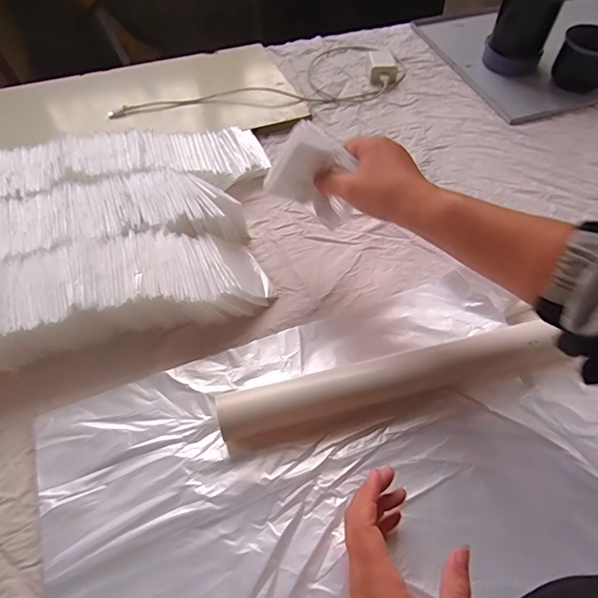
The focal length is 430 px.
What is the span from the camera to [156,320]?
42.6 centimetres

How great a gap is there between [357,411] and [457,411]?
0.09 m

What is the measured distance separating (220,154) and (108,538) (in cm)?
43.9

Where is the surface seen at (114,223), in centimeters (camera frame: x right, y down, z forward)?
(-19.1, -7.9, 44.6)

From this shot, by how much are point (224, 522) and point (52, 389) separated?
21.6 cm

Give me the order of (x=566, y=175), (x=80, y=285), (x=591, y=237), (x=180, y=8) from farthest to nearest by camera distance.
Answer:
(x=180, y=8) → (x=566, y=175) → (x=80, y=285) → (x=591, y=237)

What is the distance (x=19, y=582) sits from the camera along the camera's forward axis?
327 millimetres

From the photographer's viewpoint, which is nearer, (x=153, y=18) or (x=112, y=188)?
(x=112, y=188)

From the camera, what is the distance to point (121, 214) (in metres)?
0.45

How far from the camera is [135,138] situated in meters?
0.54

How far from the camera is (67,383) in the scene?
425 millimetres

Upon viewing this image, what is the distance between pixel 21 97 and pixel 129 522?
68.6 cm

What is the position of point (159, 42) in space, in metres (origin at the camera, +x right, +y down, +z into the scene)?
(-0.539, -0.991, 1.664)

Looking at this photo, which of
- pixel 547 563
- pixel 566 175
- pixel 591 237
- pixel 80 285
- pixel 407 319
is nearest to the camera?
pixel 591 237

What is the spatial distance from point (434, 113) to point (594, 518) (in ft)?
1.85

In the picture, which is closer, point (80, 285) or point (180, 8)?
point (80, 285)

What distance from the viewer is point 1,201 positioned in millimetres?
459

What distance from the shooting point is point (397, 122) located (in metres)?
0.65

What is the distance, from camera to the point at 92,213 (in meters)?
0.45

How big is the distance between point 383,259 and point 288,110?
298mm

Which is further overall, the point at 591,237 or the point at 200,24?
the point at 200,24

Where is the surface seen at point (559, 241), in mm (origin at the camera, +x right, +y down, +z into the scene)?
(182, -40, 300)

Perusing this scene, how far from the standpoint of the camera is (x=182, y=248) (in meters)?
0.44
